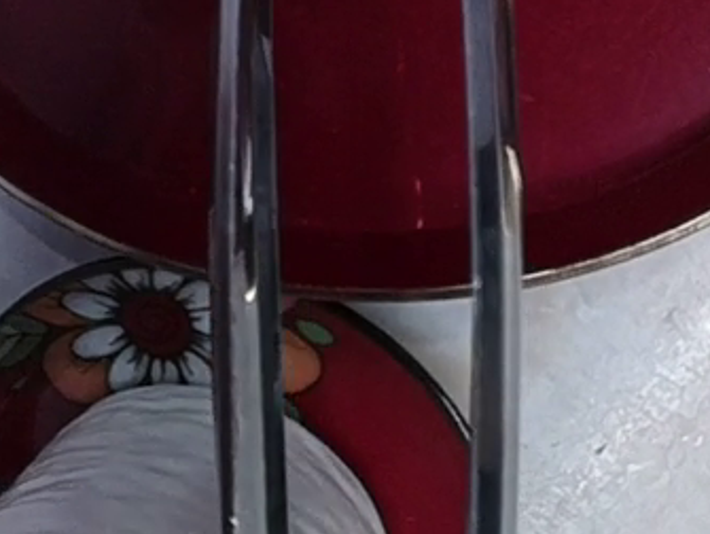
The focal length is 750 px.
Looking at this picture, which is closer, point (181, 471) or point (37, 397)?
point (181, 471)

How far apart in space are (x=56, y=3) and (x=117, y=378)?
0.099 metres

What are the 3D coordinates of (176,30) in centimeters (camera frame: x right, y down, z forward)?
(-4.3, -5.8, 17.3)

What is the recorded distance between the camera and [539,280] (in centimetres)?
15.0

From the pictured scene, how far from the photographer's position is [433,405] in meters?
0.165

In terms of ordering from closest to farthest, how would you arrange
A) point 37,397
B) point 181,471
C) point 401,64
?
point 181,471
point 401,64
point 37,397

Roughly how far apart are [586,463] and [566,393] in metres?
0.021

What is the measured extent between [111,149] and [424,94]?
3.07 inches

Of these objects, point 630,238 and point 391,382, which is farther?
point 391,382

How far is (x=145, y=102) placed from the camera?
0.579ft

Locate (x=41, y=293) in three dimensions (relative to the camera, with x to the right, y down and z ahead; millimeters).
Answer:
(-77, 6, 172)

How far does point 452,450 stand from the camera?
16.7cm

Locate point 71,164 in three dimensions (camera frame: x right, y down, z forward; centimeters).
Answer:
(-6.9, -2.6, 17.4)

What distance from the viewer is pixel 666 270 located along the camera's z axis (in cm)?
17.2

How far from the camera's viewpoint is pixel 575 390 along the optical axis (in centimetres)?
18.0

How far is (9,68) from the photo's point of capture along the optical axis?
17.9 cm

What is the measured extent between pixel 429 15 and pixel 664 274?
8.3 cm

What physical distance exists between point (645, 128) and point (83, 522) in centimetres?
14.5

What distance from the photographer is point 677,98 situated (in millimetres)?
160

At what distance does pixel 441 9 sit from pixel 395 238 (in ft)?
0.176

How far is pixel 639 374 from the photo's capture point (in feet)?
0.583

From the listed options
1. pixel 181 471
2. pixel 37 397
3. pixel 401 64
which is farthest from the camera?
pixel 37 397
